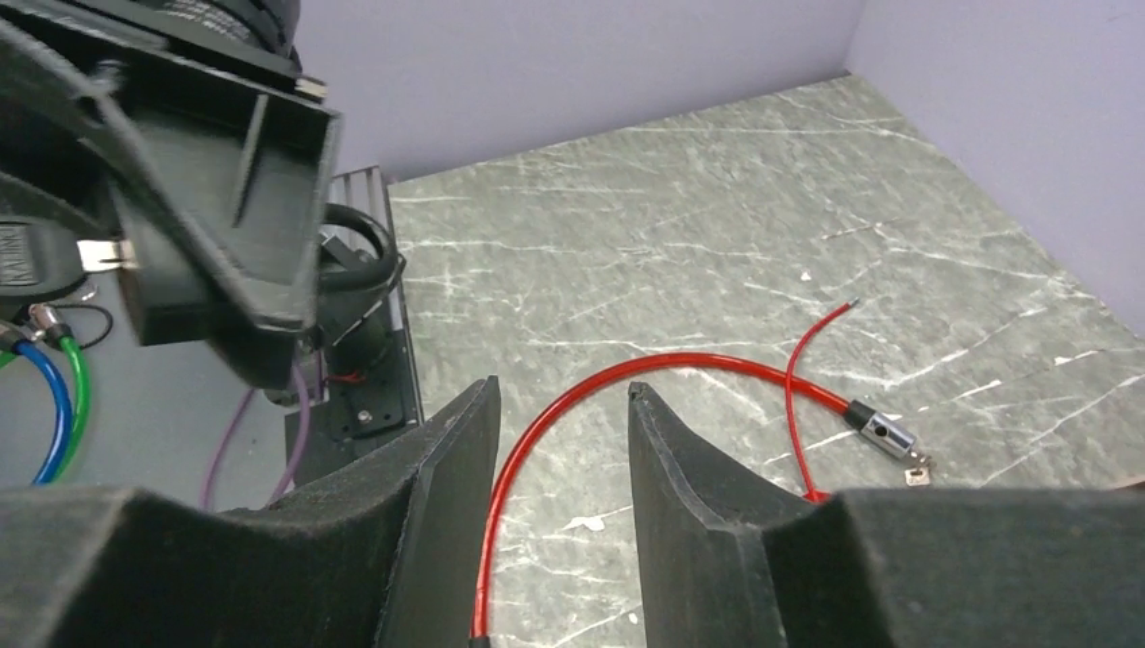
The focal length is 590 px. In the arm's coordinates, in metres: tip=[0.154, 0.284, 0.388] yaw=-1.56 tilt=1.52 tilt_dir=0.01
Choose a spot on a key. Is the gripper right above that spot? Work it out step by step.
Key: at (49, 262)
Where the gripper would land: (605, 642)
Error right in the image ≈ -0.133 m
Error up in the image ≈ 0.028 m
Image right, in the arm's axes = (cos(yaw), sin(yaw)) = (cos(-1.56), sin(-1.56)) = (0.011, -1.000)
Image up, in the arm's axes = (-sin(yaw), cos(yaw)) = (1.000, 0.011)
Move = error right · image right + error up · image up = -0.133 · (0.011, -1.000) + 0.028 · (1.000, 0.011) = (0.027, 0.133) m
Target = tip + move = (0.154, 0.284) + (0.027, 0.133) = (0.181, 0.417) m
Length of the move = √(0.027² + 0.133²) = 0.136 m
Lined up (within 0.02 m)? 0.136 ≥ 0.02, so no
